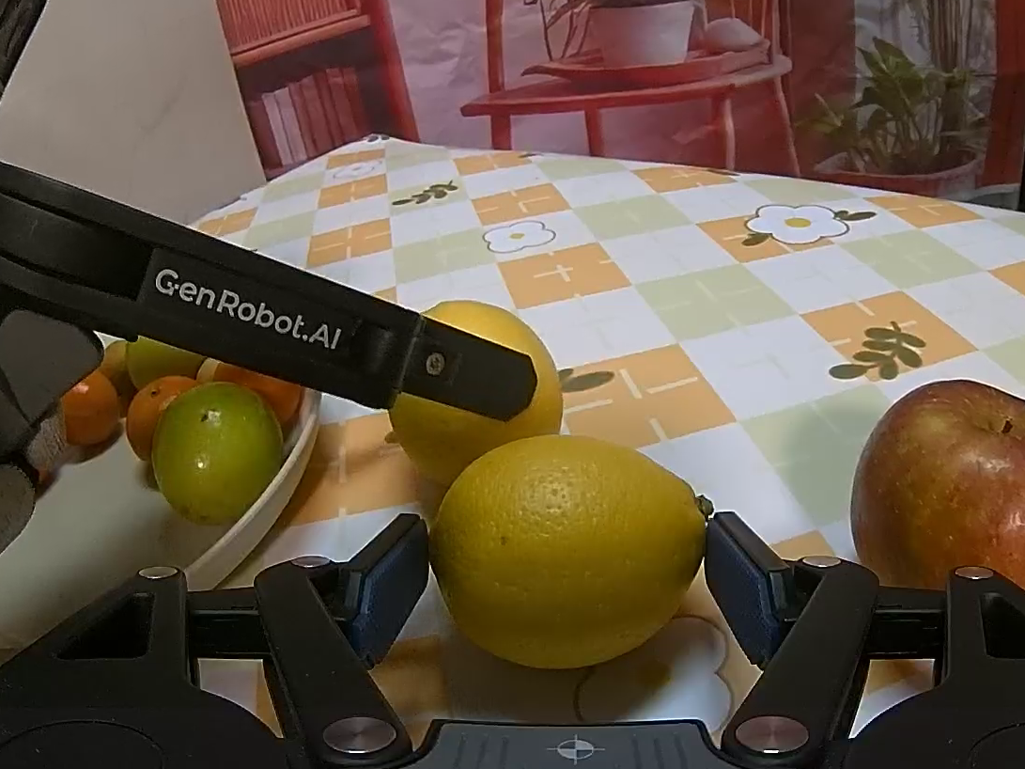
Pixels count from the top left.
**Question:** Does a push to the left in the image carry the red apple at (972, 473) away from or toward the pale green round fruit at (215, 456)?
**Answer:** Toward.

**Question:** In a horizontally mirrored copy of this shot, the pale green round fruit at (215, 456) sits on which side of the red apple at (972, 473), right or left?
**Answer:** Right.

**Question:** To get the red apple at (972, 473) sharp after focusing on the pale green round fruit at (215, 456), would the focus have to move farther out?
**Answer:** No.

